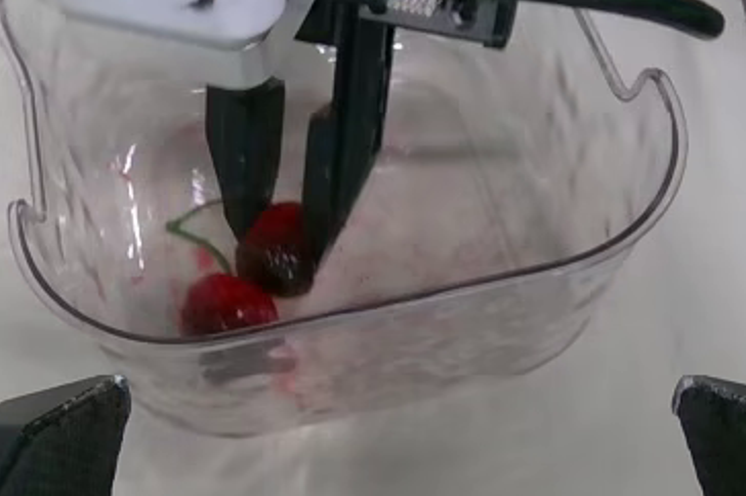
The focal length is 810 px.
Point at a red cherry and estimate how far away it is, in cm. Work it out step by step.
Pixel: (220, 302)
Edges: (182, 309), (267, 294)
Span in pixels = √((267 - 182)² + (309 - 294)²) = 86 px
Real span ≈ 2.6 cm
Depth = focal length × real span / span in pixels = 810 × 2.6 / 86 = 24.5 cm
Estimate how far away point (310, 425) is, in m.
0.223
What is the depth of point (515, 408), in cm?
22.3
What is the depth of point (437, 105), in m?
0.271
